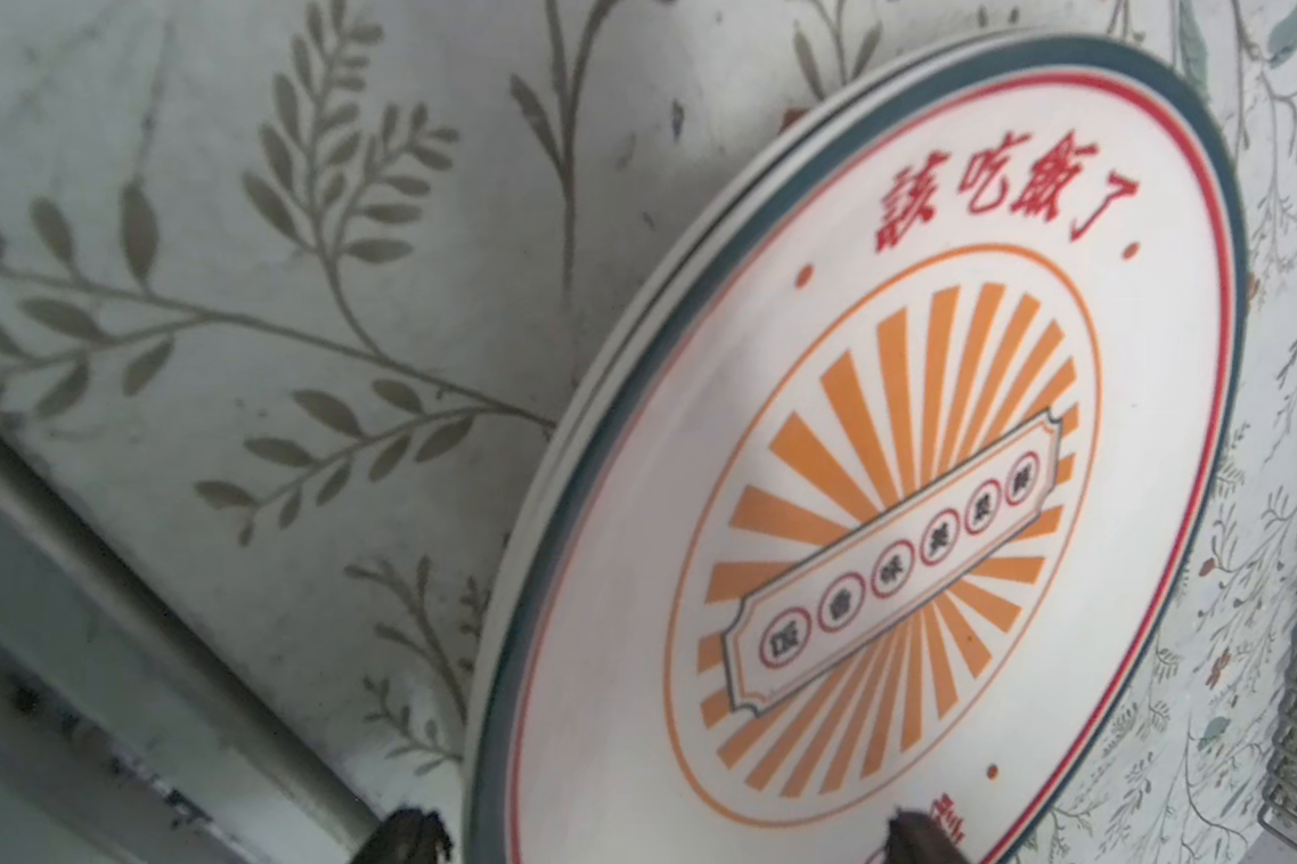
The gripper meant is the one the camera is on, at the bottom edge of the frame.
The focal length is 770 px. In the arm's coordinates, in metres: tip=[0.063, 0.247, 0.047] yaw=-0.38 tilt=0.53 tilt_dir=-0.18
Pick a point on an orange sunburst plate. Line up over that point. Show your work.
Orange sunburst plate: at (879, 514)
Going straight down, the gripper lands at: (590, 761)
Gap right in the picture ≈ 0.059 m
Gap up in the picture ≈ 0.018 m
Picture right, in the arm's axes = (cos(yaw), sin(yaw)) = (cos(-0.38), sin(-0.38)) = (0.929, -0.371)
Picture up, in the arm's axes = (-sin(yaw), cos(yaw)) = (0.371, 0.929)
Move = gap right × picture right + gap up × picture up = 0.059 × (0.929, -0.371) + 0.018 × (0.371, 0.929) = (0.061, -0.005) m
Target = tip + move = (0.063, 0.247) + (0.061, -0.005) = (0.124, 0.242) m
Length of the move = √(0.061² + (-0.005)²) = 0.061 m
Lined up before the move (within 0.02 m)? 0.061 ≥ 0.02, so no
